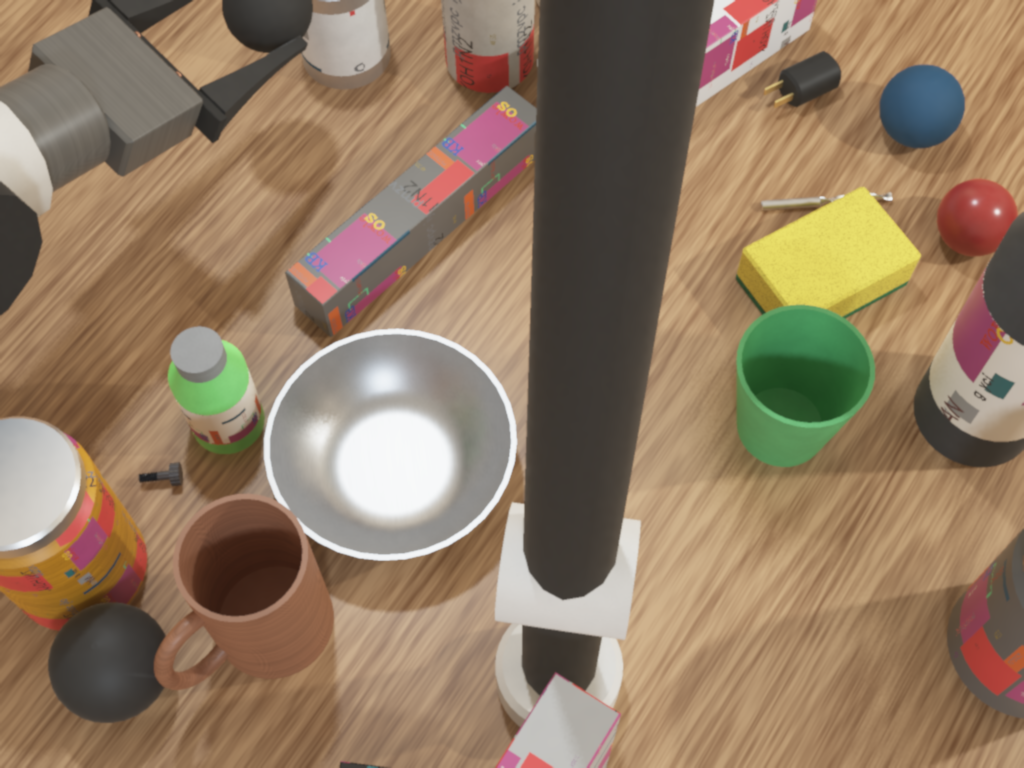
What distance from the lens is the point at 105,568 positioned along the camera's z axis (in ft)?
2.57

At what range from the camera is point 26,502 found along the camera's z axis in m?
0.72

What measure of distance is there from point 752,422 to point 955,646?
17.2 cm

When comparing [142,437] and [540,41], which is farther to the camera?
[142,437]

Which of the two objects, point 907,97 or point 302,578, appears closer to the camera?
point 302,578

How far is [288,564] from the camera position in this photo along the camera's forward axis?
842mm

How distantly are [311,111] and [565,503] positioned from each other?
0.55 metres

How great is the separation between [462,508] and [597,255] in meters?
0.47

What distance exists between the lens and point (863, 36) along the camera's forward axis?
1.03 meters

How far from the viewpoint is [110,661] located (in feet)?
2.50

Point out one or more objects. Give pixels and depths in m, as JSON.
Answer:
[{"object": "ball", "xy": [106, 662], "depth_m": 0.761}]

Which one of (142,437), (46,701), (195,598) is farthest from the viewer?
(142,437)

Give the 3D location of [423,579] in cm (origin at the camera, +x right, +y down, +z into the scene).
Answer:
(-5.3, 11.8, 84.8)

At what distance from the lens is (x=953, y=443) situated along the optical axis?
0.86m

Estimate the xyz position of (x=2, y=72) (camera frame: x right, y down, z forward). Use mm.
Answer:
(-368, -225, 1019)

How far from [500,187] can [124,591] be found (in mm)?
367

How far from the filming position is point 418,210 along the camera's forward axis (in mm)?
913

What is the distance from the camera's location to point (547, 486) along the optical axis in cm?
53.2
